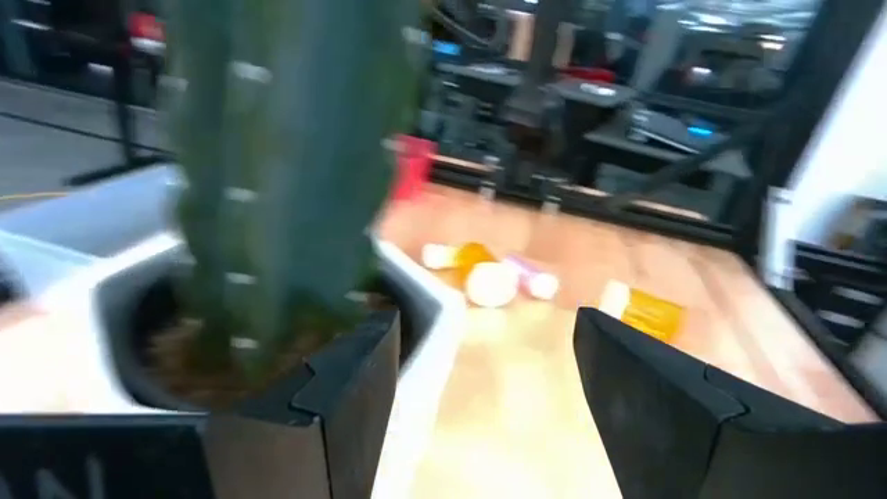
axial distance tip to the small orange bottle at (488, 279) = 314 mm
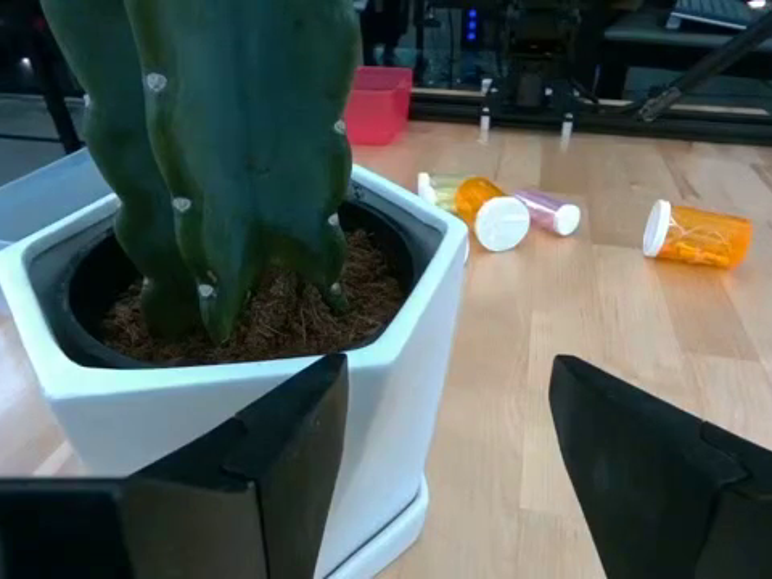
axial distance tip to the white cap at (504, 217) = 325 mm
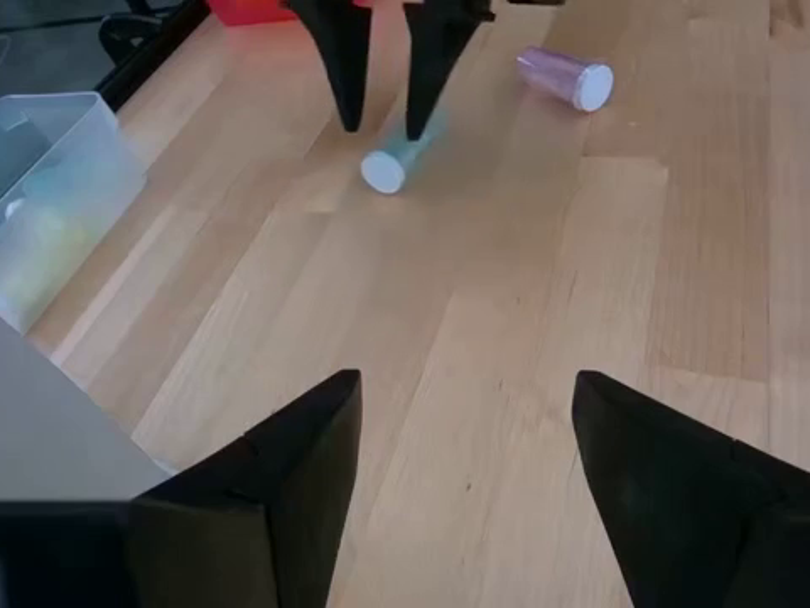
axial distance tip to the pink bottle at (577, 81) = 266 mm
